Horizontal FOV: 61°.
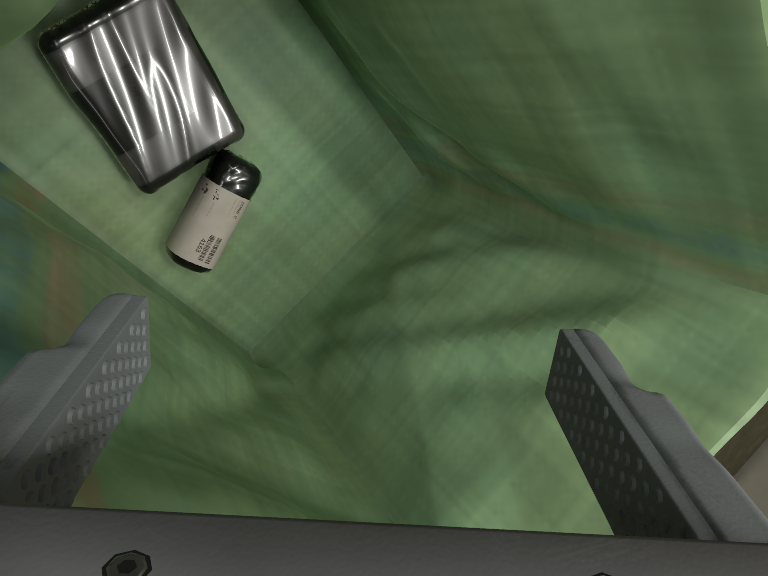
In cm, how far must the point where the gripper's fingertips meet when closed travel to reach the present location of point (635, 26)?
34.0

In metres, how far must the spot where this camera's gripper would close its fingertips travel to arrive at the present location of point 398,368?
0.611

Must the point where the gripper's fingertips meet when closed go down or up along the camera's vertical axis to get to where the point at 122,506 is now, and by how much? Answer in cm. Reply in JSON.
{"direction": "down", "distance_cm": 10.3}

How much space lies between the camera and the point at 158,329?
62.5 centimetres

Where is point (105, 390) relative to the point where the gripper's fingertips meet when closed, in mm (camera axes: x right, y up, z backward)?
(-49, -6, 34)

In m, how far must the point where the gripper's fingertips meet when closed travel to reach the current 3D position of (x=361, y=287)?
0.757

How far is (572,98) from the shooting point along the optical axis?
49.7 centimetres

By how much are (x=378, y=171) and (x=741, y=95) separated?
611 millimetres

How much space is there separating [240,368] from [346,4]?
0.420 meters

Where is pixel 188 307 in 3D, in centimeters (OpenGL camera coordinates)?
(-26.8, -2.7, -88.6)

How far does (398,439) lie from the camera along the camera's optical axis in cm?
72.5

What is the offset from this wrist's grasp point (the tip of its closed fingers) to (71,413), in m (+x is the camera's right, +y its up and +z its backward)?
(-0.047, -0.007, 0.051)

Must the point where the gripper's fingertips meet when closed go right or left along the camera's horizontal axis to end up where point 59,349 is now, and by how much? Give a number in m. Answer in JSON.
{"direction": "left", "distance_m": 0.056}

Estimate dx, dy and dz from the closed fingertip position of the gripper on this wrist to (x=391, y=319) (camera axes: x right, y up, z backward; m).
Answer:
(0.017, -0.025, -0.657)

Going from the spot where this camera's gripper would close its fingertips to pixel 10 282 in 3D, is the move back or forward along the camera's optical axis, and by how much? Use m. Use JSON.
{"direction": "forward", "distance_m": 0.253}

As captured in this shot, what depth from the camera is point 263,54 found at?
2.631ft

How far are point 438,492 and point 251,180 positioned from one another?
1.401ft

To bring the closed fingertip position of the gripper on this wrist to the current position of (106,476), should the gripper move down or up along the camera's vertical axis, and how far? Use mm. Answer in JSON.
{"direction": "down", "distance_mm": 91}

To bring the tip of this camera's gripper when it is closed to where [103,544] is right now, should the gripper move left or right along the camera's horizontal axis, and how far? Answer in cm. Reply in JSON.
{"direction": "left", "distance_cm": 2.2}

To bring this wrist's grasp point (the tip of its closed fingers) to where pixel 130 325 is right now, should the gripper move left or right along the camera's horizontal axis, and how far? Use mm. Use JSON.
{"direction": "left", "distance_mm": 49}
